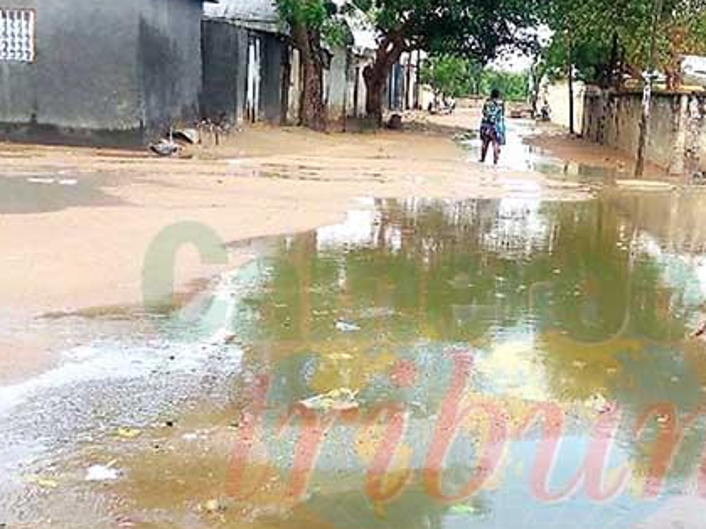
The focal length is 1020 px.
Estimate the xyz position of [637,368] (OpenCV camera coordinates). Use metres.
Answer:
(1.87, 0.68, 6.55)

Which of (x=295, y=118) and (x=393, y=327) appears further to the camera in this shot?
(x=295, y=118)

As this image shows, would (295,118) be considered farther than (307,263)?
Yes

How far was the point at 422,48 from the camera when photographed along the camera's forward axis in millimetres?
36146

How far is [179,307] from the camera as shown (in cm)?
793

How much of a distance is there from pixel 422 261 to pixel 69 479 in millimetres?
6055

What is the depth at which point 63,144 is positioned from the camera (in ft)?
72.8

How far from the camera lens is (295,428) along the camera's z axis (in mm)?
5289

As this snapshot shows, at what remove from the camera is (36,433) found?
17.0 feet

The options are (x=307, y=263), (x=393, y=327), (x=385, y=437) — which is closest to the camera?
(x=385, y=437)

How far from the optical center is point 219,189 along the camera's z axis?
51.7 feet

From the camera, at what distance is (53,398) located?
5724 millimetres

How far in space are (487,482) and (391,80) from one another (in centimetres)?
5178

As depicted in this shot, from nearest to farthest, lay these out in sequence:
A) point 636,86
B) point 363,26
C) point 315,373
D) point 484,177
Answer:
1. point 315,373
2. point 484,177
3. point 636,86
4. point 363,26

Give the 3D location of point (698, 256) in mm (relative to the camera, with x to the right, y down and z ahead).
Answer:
(3904, -92, 11218)

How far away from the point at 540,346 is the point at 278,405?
2.17 metres

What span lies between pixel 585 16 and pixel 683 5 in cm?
268

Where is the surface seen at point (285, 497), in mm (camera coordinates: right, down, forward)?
(-285, 1003, 4437)

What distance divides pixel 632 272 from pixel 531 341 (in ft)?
11.1

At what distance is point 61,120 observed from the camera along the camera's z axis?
22189 mm

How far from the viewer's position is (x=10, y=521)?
4.18 meters

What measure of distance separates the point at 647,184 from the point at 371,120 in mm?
17660

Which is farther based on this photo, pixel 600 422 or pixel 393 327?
pixel 393 327
